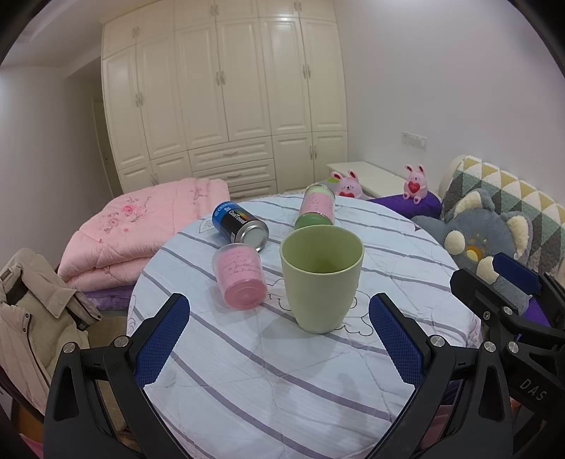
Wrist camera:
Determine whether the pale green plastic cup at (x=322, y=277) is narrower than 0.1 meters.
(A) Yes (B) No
(A) Yes
